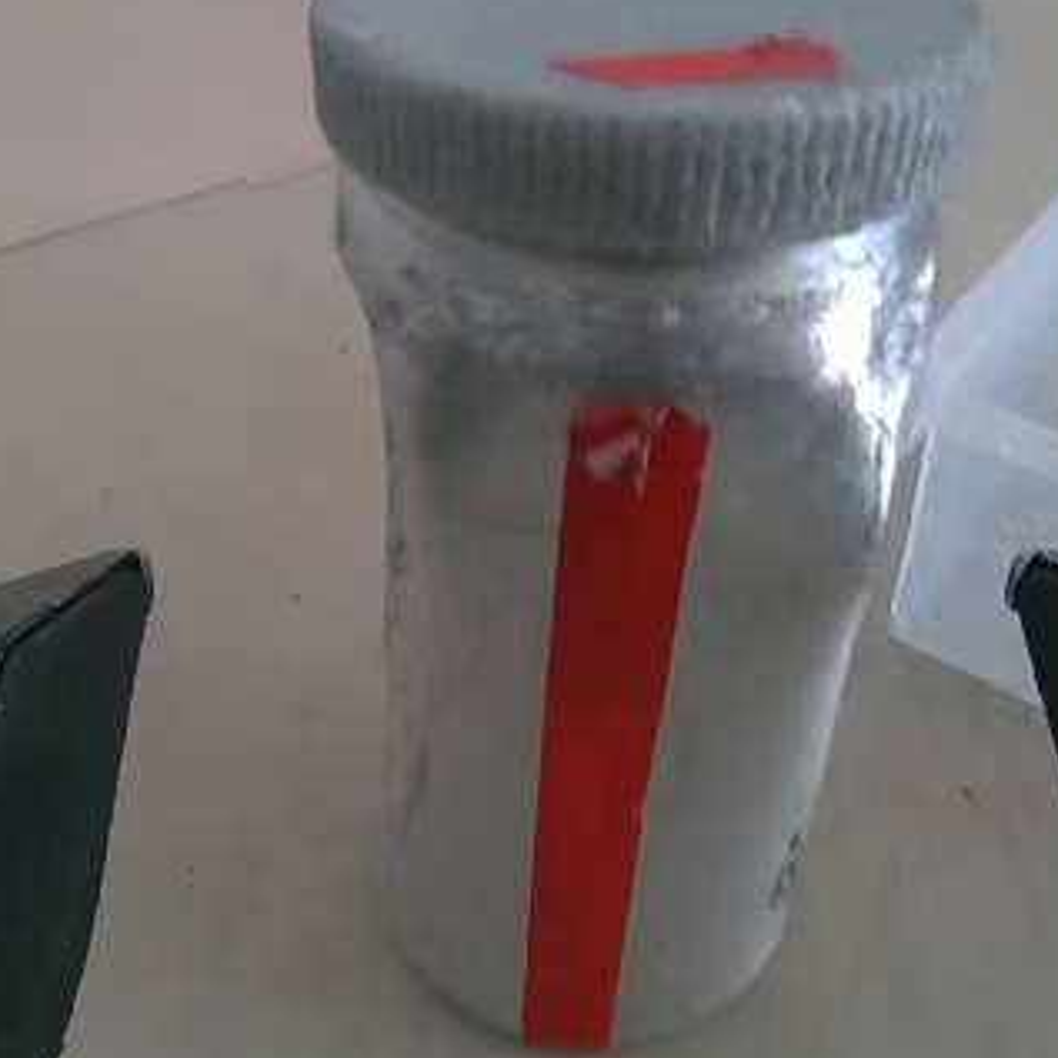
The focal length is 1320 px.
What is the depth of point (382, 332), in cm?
9.9
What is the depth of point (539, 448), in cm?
9.4
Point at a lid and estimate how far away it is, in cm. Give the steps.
Pixel: (605, 71)
Opposite edges: (315, 73), (986, 73)
Size in pixels = 986 - 315 = 671 px
Physical size ~ 4.5 cm
Depth = focal length * physical size / size in pixels = 1320 * 4.5 / 671 = 8.9 cm
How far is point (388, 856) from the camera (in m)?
0.144
